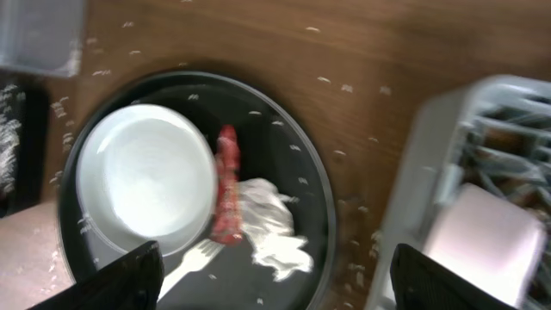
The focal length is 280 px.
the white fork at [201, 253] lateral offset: 9 centimeters to the left.
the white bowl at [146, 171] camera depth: 36 centimeters.
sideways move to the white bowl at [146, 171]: 16 centimeters to the left.
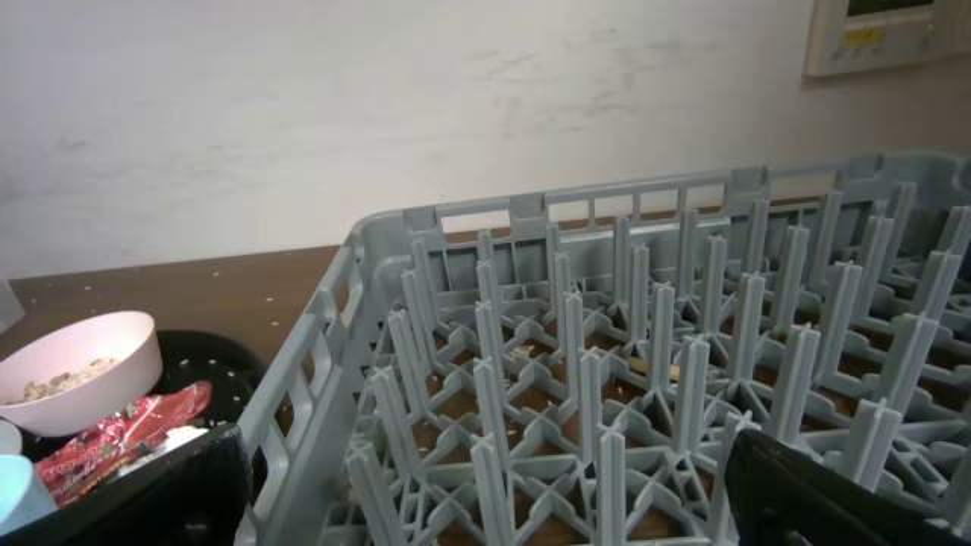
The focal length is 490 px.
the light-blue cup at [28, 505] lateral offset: 20 centimeters to the left.
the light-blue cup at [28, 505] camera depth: 22 centimeters.
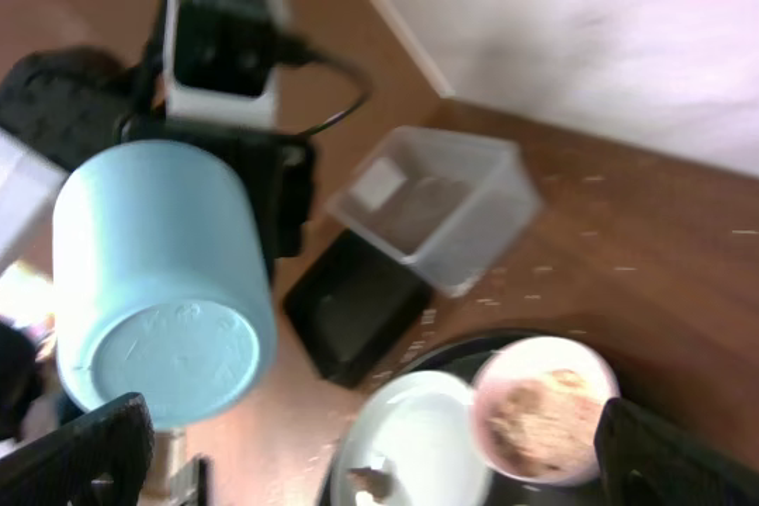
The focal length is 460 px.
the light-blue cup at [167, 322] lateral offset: 6 centimeters to the left.
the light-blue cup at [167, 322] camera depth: 14 centimeters.
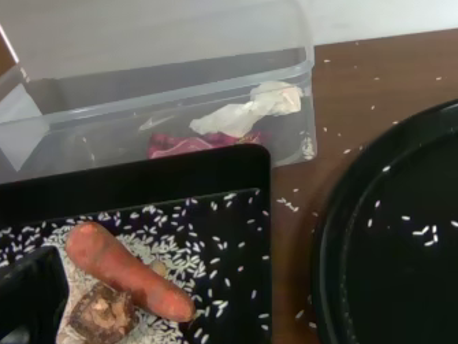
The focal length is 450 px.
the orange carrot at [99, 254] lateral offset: 13 centimeters to the left.
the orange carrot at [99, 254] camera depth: 31 centimeters.
